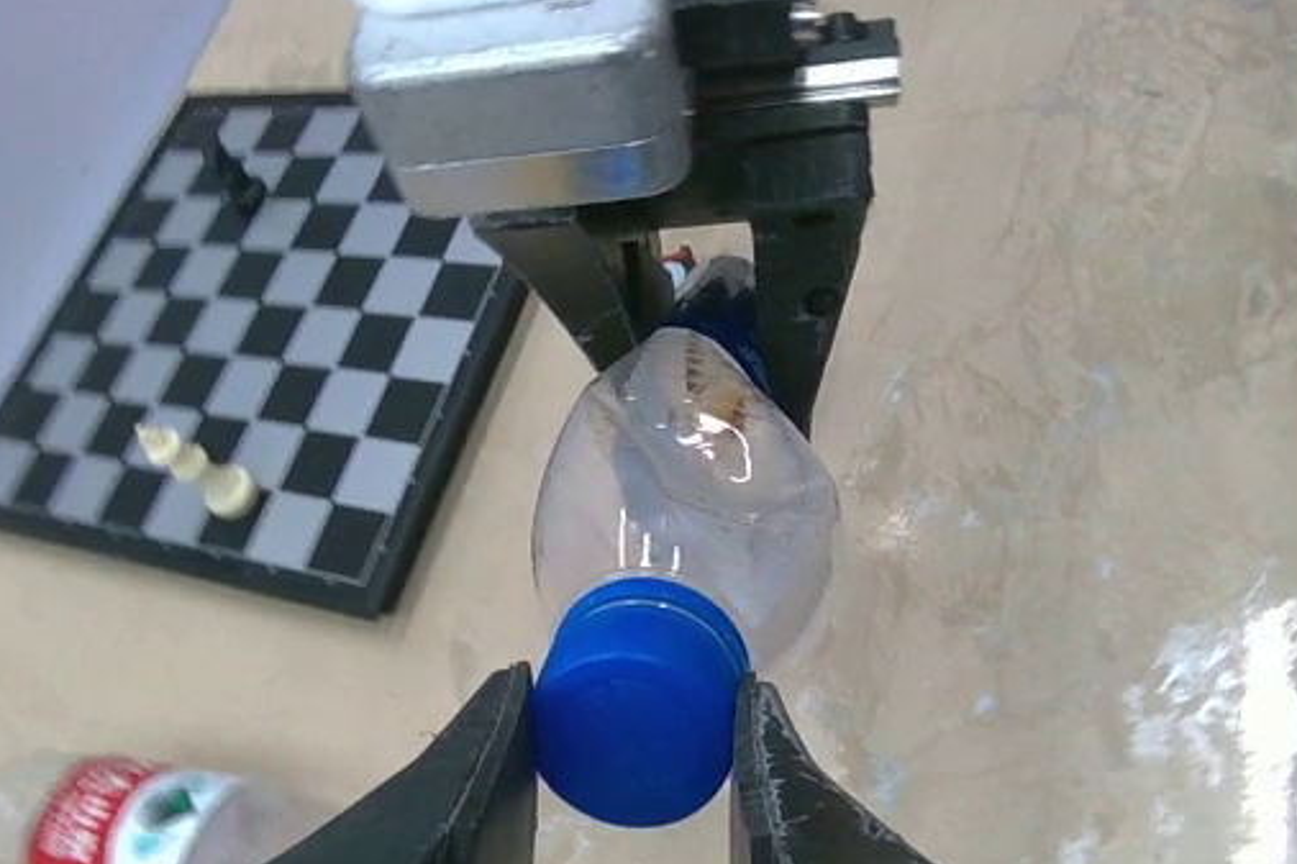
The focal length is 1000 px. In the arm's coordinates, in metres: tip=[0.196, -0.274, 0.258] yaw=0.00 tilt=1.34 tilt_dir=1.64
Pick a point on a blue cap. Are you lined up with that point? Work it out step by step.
Blue cap: at (639, 731)
Spot straight below the gripper: (632, 698)
Error right in the picture ≈ 0.004 m
Error up in the picture ≈ -0.007 m
Picture right, in the arm's axes = (cos(yaw), sin(yaw)) = (cos(0.00), sin(0.00)) = (1.000, 0.000)
Picture up, in the arm's axes = (-sin(yaw), cos(yaw)) = (0.000, 1.000)
Move = error right × picture right + error up × picture up = 0.004 × (1.000, 0.000) + (-0.007) × (0.000, 1.000) = (0.004, -0.007) m
New position = tip + move = (0.196, -0.274) + (0.004, -0.007) = (0.200, -0.281) m
Length of the move = √(0.004² + (-0.007)²) = 0.008 m
Lined up (within 0.02 m)? 0.008 < 0.02, so yes
